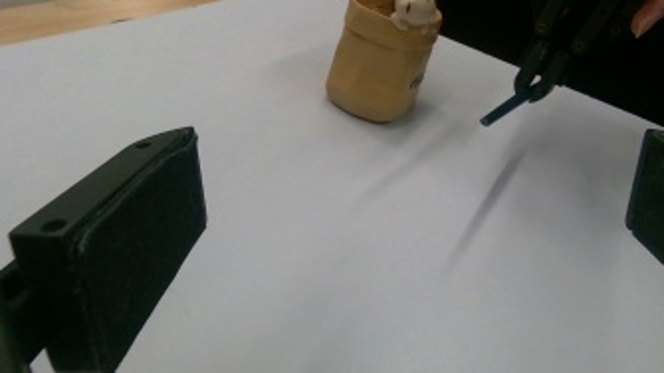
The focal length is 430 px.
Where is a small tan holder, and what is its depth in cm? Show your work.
Position in the image: (381, 60)
Edge pixels: (340, 42), (424, 70)
Size in pixels = √((424 − 340)² + (70 − 42)²) = 89 px
Physical size ≈ 6.4 cm
Depth = focal length × physical size ÷ size in pixels = 430 × 6.4 ÷ 89 = 30.9 cm
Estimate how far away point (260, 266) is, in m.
0.199
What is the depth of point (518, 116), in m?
0.387
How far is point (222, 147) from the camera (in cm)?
26.1
